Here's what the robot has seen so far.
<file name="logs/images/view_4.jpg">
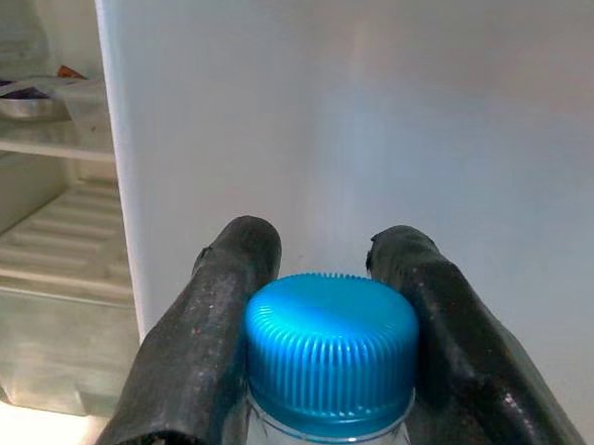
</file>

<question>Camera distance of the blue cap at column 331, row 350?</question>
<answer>5.8 cm</answer>
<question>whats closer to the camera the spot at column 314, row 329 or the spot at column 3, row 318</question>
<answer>the spot at column 314, row 329</answer>
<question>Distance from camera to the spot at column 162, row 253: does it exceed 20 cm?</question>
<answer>nope</answer>
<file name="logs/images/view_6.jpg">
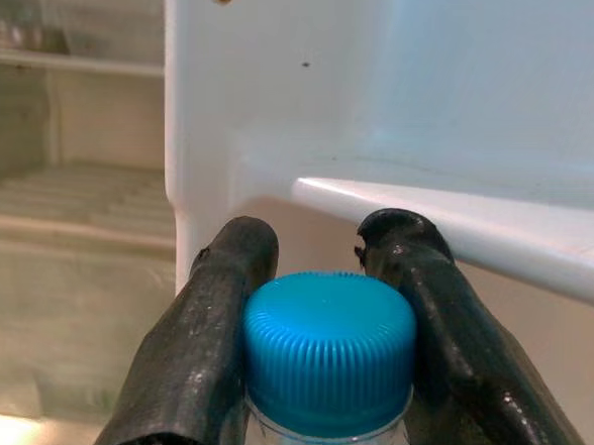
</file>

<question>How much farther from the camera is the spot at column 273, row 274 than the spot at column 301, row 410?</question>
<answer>3.1 cm</answer>
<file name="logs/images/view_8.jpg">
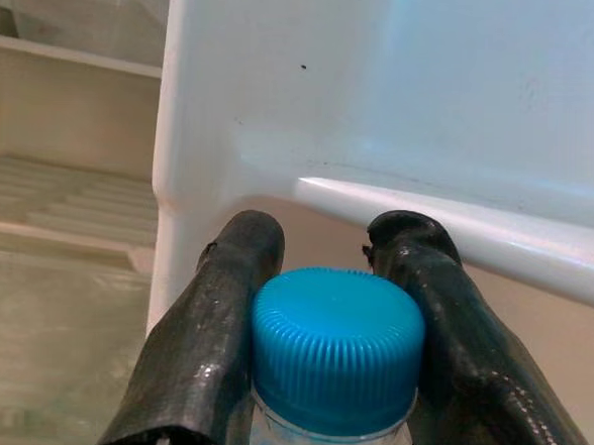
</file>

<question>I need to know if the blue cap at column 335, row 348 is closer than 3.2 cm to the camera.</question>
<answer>nope</answer>
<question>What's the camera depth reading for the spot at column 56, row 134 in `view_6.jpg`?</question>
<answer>59.1 cm</answer>
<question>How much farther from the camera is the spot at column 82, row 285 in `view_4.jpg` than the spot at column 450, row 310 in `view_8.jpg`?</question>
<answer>37.5 cm</answer>
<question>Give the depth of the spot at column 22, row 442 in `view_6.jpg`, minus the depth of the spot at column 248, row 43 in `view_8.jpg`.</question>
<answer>29.4 cm</answer>
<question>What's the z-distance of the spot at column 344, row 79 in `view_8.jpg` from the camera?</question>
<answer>14.4 cm</answer>
